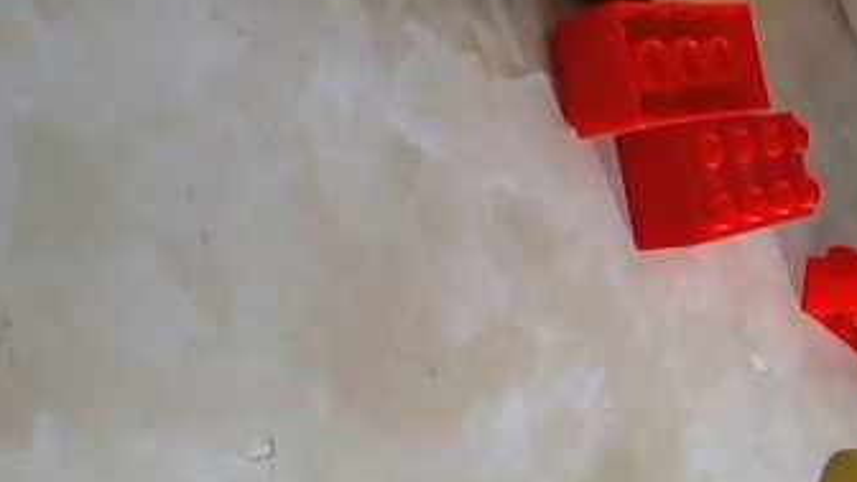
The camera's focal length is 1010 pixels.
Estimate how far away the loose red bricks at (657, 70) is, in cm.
25.7
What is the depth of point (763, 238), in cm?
31.1
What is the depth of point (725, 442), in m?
0.280
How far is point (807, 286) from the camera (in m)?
0.319
